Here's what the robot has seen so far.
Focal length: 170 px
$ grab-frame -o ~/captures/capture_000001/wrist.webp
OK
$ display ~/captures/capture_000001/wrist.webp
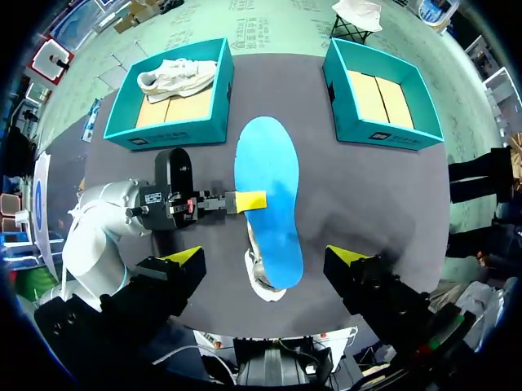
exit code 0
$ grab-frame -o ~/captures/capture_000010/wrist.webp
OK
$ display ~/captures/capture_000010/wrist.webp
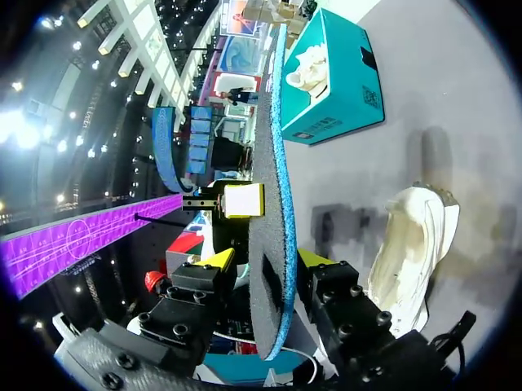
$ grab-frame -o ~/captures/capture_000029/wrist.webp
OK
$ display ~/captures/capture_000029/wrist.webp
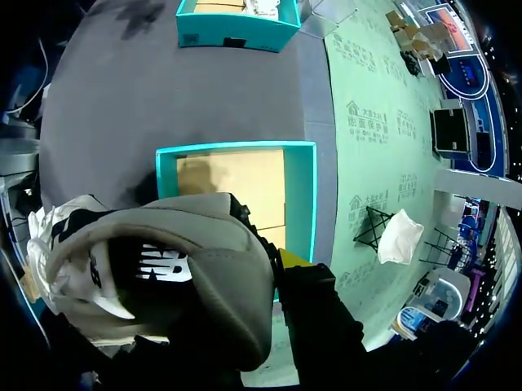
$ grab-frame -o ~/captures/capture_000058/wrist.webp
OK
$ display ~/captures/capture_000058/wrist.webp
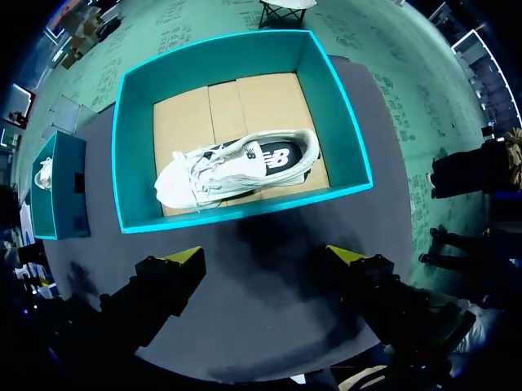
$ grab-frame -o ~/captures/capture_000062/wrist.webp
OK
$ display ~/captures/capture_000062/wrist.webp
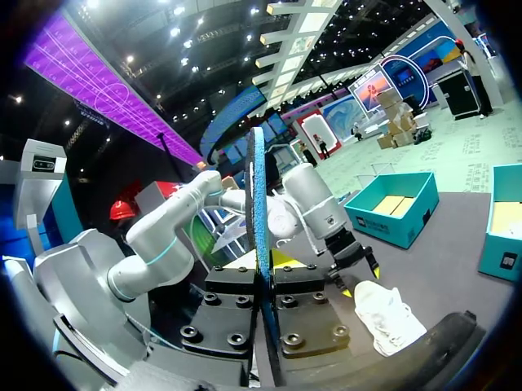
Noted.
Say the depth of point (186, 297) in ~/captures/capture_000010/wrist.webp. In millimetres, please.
68 mm
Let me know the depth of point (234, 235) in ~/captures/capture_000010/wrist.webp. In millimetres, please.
211 mm
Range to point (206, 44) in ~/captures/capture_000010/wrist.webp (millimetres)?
6167 mm
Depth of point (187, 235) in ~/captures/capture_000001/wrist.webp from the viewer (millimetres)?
442 mm
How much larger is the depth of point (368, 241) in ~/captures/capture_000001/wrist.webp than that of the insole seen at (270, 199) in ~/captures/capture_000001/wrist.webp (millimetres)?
202 mm
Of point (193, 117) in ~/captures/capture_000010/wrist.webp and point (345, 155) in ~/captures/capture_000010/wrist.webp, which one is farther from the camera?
point (193, 117) in ~/captures/capture_000010/wrist.webp
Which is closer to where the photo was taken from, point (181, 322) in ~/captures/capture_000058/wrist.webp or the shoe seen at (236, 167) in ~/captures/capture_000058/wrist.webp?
the shoe seen at (236, 167) in ~/captures/capture_000058/wrist.webp
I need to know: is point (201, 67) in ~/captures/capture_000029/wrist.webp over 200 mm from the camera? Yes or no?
yes
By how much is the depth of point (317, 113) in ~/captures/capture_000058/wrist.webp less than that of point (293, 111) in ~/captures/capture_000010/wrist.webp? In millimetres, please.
295 mm
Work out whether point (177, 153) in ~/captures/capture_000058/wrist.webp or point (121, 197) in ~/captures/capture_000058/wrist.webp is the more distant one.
point (177, 153) in ~/captures/capture_000058/wrist.webp
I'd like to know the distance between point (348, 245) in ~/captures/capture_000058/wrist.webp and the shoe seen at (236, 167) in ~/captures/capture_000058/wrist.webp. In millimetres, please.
292 mm
